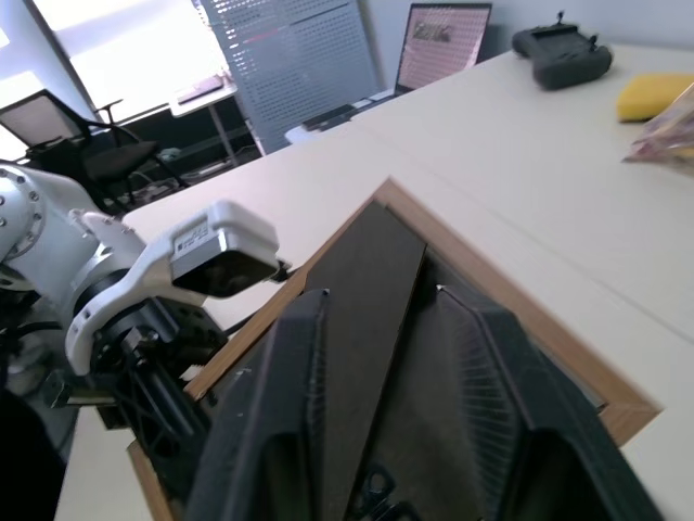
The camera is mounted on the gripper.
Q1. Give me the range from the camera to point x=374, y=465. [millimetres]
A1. Point x=374, y=465 sits about 127mm away.

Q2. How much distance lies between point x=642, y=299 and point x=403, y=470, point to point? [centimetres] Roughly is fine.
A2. roughly 24cm

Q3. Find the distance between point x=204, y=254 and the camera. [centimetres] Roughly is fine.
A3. Looks like 19cm.

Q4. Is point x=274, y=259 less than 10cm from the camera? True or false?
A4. False.

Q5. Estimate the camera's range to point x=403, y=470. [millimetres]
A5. 124mm from the camera.

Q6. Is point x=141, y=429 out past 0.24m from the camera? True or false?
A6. False.

